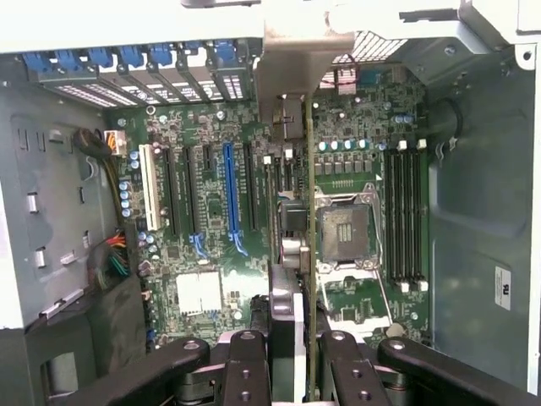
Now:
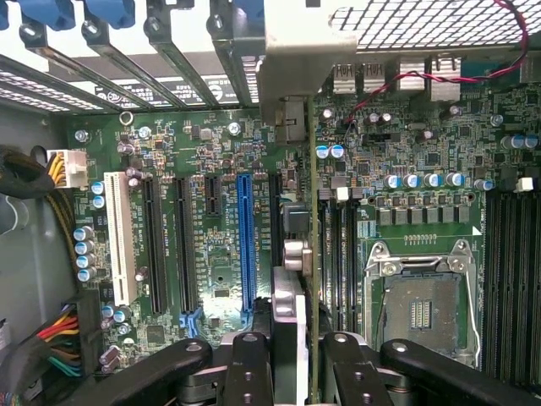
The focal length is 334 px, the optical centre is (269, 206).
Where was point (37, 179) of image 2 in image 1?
[103, 147]
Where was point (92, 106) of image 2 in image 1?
[131, 102]
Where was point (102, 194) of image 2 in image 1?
[137, 159]
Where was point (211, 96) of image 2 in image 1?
[205, 95]
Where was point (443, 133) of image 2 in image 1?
[354, 114]
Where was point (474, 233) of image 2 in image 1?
[377, 178]
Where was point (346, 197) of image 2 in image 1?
[291, 156]
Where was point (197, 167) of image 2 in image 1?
[197, 140]
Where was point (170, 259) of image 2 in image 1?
[181, 201]
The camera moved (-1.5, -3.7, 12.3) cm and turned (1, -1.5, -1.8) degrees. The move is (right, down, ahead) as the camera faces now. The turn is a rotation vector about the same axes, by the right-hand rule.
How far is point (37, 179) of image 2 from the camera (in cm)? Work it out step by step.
In image 1: (103, 147)
Lens distortion: small
With the camera's turn undone = (103, 147) rotated by (-1, 1.5, 1.8) degrees = (116, 149)
Shift in x = 116 - 37 = 79 px
Pixels from centre = 116 - 269 = -153 px
Depth = (focal length * move right - pixels from centre * move ahead) / shift = (334 * (-1.5) - (-153) * 12.3) / 79 = (-501 - (-1881.9)) / 79 = 1380.9 / 79 = 17.5 cm
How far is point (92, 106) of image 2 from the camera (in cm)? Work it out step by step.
In image 1: (131, 102)
Lens distortion: small
With the camera's turn undone = (131, 102) rotated by (-1, 1.5, 1.8) degrees = (145, 105)
Shift in x = 145 - 92 = 53 px
Pixels from centre = 145 - 269 = -124 px
Depth = (focal length * move right - pixels from centre * move ahead) / shift = (334 * (-1.5) - (-124) * 12.3) / 53 = (-501 - (-1525.2)) / 53 = 1024.2 / 53 = 19.3 cm
